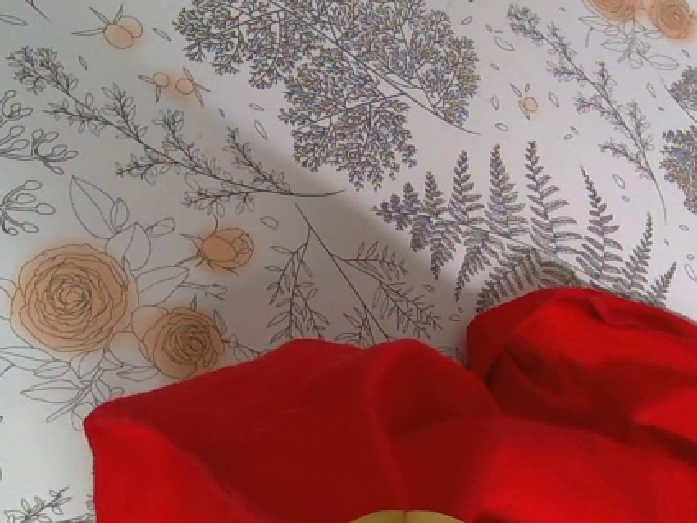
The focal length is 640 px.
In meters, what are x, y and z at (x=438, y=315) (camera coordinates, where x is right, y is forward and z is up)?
(0.039, 0.269, -0.023)

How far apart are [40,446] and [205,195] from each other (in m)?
0.107

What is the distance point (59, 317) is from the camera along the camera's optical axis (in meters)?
0.230

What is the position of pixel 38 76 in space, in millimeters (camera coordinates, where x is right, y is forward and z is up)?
(-114, 248, 68)

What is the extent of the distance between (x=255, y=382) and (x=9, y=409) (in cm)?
8.5

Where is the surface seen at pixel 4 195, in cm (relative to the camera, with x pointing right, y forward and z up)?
(-12.1, 23.5, 2.3)

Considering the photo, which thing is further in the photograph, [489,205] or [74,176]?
[489,205]

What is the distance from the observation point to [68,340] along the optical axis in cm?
22.9

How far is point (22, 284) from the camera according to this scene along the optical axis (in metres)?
0.229

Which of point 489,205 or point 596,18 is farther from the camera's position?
point 596,18

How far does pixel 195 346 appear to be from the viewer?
0.240m

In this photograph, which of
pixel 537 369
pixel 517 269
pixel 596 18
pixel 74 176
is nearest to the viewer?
pixel 74 176

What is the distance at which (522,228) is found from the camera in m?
0.290

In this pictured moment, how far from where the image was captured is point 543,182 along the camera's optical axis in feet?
0.982

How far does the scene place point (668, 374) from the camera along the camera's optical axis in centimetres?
27.0

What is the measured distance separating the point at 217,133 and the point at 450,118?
0.341ft

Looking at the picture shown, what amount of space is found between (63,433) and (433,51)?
0.221m

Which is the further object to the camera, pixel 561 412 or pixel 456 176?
pixel 456 176

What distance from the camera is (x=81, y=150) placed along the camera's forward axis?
9.68 inches

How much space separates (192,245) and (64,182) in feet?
0.163

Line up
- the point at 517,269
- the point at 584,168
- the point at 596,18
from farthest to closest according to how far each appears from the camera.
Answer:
the point at 596,18
the point at 584,168
the point at 517,269

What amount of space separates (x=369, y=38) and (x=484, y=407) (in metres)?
0.169

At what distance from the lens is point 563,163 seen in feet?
1.001
